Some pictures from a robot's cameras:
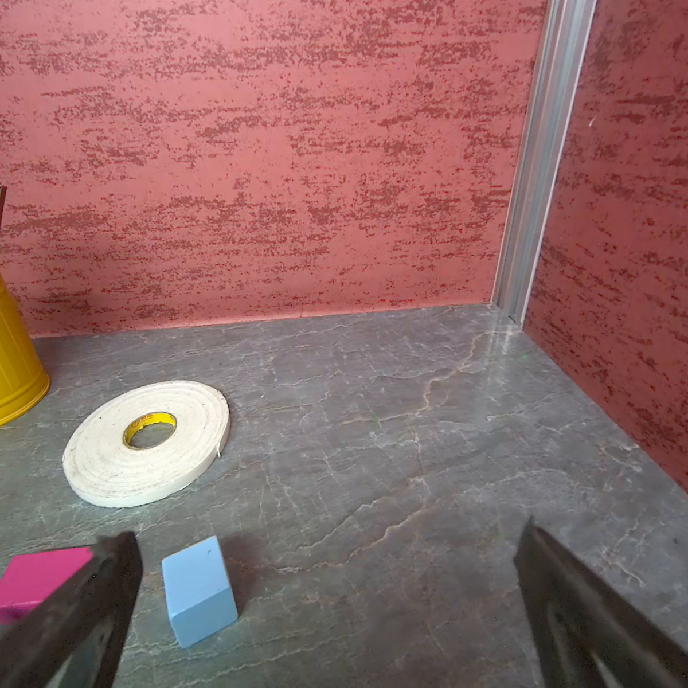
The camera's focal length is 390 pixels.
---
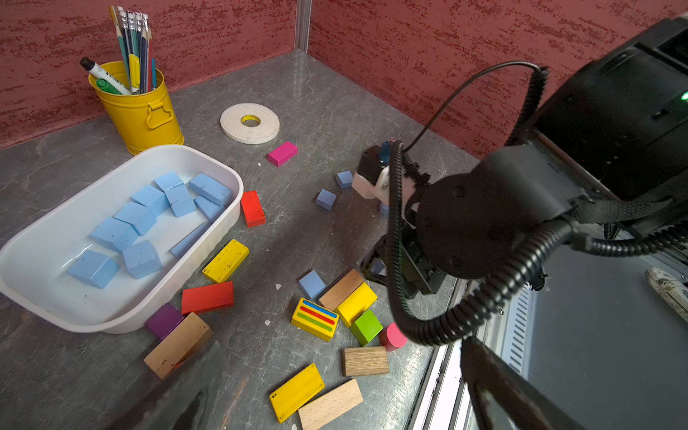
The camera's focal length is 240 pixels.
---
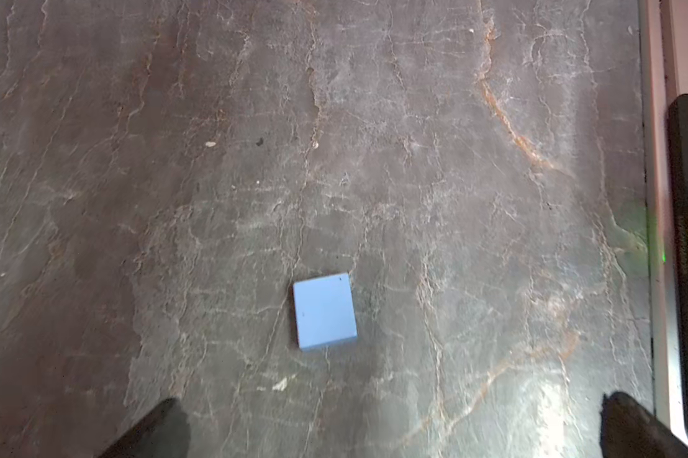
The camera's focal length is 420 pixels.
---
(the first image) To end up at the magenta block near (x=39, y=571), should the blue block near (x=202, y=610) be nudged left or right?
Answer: left
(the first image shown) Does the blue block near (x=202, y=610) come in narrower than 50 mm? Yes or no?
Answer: yes
